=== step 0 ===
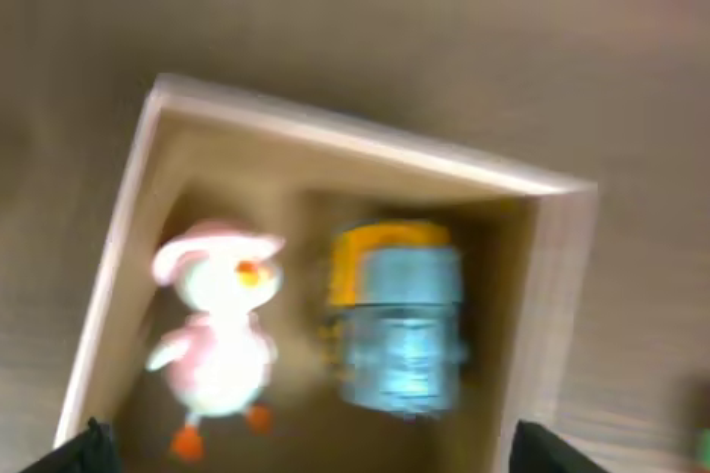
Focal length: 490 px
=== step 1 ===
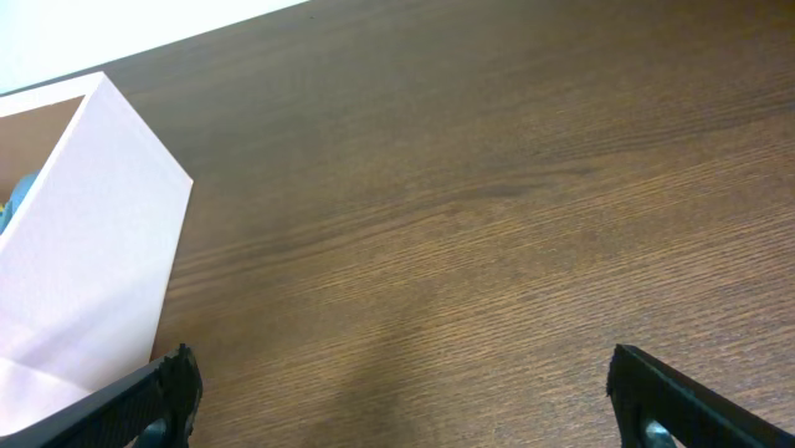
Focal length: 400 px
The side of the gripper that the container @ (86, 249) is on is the left.
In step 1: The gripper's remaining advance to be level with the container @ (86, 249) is 11.5 cm.
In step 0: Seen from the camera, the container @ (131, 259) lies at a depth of 22.5 cm.
